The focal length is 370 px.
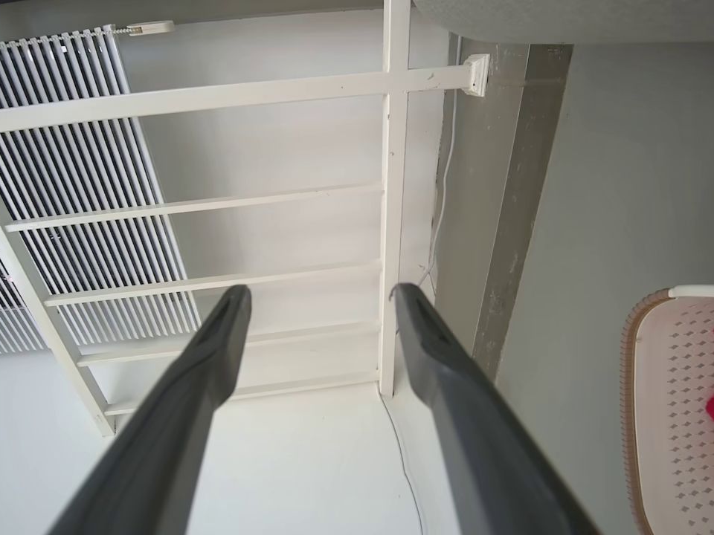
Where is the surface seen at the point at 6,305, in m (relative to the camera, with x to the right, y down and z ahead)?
(-1.023, 0.113, 0.919)

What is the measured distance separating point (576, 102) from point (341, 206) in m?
0.60

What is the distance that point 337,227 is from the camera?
42.41 inches

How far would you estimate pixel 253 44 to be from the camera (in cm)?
81.0

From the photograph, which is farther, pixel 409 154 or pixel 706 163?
pixel 409 154

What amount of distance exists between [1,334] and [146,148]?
854mm

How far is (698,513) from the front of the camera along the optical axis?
1.245ft

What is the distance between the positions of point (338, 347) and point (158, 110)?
31.01 inches

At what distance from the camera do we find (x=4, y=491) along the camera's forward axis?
2.943ft

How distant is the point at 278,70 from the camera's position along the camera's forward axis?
2.776 feet

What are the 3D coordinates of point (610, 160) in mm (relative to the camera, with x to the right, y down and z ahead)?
(354, -151, 549)

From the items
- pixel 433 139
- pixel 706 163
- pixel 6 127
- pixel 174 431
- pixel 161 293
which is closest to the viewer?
pixel 174 431

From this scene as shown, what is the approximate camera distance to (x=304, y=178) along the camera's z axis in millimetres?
988

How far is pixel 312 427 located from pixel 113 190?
2.689 feet

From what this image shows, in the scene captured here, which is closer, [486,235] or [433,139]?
[486,235]

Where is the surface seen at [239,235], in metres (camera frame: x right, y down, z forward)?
(-0.345, -0.092, 1.031)

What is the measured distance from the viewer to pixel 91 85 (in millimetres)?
630

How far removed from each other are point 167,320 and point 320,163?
590mm

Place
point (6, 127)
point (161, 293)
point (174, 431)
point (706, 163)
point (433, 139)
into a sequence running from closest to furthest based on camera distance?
1. point (174, 431)
2. point (706, 163)
3. point (6, 127)
4. point (161, 293)
5. point (433, 139)

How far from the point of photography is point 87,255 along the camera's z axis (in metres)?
0.77

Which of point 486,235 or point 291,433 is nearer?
point 486,235

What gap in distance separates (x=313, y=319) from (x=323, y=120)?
58.9cm

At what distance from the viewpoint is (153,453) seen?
57 millimetres
